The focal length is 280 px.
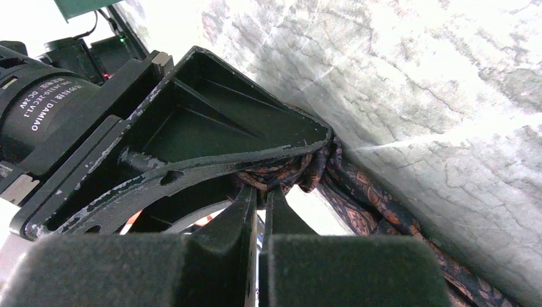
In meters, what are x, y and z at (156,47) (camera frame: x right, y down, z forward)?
(-0.170, -0.149, 0.391)

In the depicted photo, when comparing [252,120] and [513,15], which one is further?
[252,120]

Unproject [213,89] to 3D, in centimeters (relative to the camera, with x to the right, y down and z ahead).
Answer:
(-3.3, -3.3, 14.3)

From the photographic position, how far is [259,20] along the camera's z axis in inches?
5.97

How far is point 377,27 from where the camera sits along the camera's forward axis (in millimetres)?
96

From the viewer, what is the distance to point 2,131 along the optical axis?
0.119m

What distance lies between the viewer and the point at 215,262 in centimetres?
4.4

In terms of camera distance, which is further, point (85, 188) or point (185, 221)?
point (185, 221)

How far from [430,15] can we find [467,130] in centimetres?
3.7

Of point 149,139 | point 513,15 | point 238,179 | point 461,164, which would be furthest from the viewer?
point 238,179

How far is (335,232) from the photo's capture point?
201mm

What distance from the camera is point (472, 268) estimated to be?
11.2 centimetres

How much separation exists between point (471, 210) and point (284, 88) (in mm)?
110

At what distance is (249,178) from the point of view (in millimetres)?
141

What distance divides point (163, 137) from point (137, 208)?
0.109 feet

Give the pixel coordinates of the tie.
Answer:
(376, 204)

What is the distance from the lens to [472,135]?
3.42 inches

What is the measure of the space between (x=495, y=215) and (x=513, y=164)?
0.022 m
